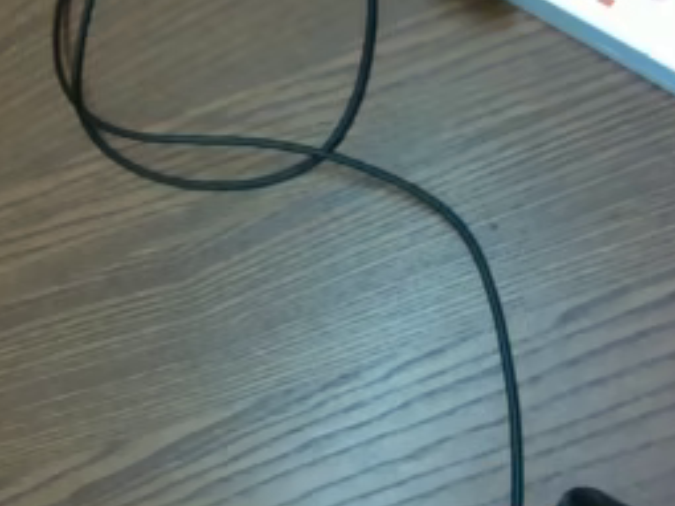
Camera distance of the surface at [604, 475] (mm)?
403 mm
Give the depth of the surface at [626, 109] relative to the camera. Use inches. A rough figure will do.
17 in
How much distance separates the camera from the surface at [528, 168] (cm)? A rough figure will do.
44 cm
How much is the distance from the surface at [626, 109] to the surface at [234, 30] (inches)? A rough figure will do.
8 in
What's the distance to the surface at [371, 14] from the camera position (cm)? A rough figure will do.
47 cm
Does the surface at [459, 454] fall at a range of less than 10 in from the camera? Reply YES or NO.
NO
